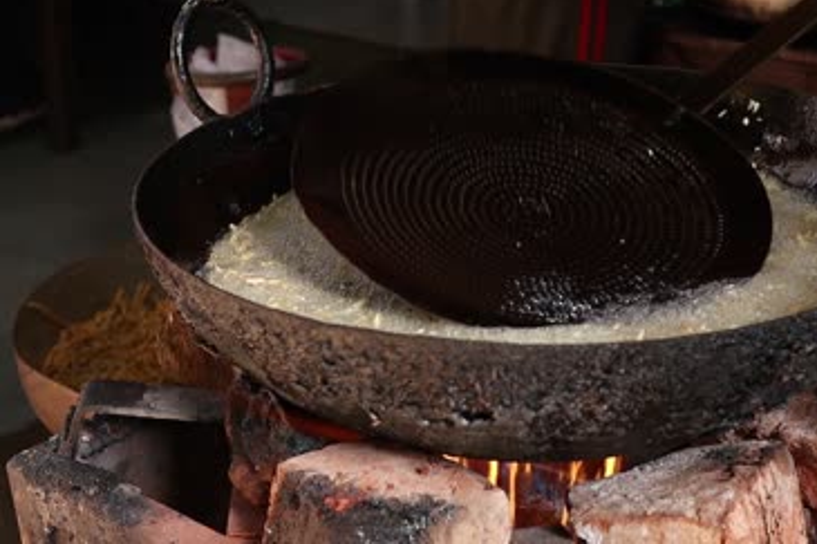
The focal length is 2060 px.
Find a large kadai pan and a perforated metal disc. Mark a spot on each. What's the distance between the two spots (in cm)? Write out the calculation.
Large kadai pan: pixel (596, 370), depth ~ 137.1 cm
Perforated metal disc: pixel (522, 186), depth ~ 162.0 cm
Offset in the image plane ~ 13.9 cm
Depth offset = 162.0 - 137.1 = 24.9 cm
Straight-line distance = sqrt(offset in the image plane**2 + depth offset**2) = sqrt(13.9**2 + 24.9**2) = 28.5 cm
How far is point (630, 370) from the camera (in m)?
1.38
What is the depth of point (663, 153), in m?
1.67
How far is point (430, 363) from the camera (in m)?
1.37
